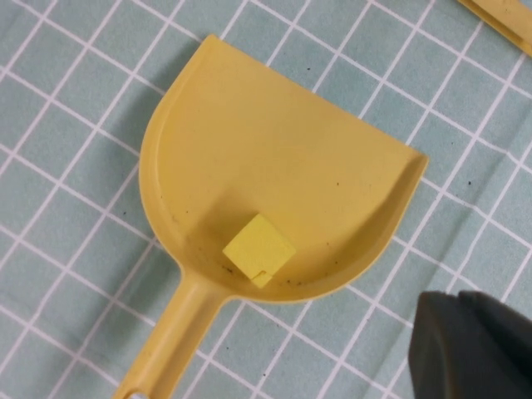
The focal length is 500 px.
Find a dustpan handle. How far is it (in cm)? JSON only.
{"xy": [161, 362], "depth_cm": 31.0}
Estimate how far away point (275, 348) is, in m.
0.360
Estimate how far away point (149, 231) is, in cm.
36.7
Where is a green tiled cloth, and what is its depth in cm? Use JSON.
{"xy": [416, 66], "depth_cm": 38.1}
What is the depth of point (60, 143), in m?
0.372
